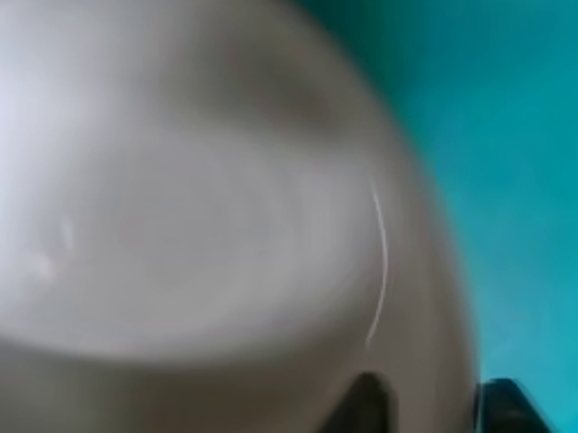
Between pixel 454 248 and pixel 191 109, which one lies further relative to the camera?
pixel 454 248

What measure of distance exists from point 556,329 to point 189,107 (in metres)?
0.089

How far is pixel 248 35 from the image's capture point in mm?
120

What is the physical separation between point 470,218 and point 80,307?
0.073 meters

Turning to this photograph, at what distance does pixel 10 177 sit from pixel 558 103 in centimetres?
9.7

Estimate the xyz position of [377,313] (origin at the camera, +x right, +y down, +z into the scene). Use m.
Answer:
(0.016, 0.017, 0.132)

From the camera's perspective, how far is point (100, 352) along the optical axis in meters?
0.141

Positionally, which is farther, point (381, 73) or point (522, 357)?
point (522, 357)

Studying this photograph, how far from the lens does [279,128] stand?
0.412ft

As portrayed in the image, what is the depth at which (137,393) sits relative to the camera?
5.60 inches

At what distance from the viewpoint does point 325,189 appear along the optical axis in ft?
0.421

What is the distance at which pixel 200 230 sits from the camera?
13.2 centimetres

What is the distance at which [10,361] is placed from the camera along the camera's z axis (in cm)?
14.1

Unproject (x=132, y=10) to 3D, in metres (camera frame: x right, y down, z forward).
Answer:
(-0.024, -0.032, 0.119)

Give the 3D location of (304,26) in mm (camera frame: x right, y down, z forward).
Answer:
(3, -33, 128)

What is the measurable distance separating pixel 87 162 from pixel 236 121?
25 millimetres

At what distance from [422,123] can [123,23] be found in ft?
0.181

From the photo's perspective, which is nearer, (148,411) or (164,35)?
(164,35)

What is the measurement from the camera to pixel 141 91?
0.409ft

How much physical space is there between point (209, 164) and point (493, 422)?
0.068m

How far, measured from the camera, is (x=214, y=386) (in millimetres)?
140
